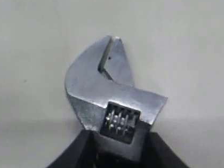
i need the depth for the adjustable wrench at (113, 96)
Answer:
4.8 in
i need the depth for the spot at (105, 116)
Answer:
4.7 in
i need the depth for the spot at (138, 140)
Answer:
4.6 in
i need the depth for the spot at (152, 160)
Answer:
3.8 in
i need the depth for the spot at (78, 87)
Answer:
5.0 in
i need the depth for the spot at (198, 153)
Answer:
5.1 in
